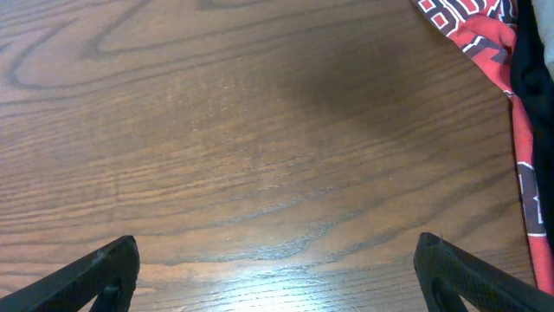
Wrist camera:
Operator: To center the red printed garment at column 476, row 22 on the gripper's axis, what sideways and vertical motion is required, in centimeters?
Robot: right by 14.2 cm / up by 7.5 cm
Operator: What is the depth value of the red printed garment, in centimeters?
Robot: 19.7 cm
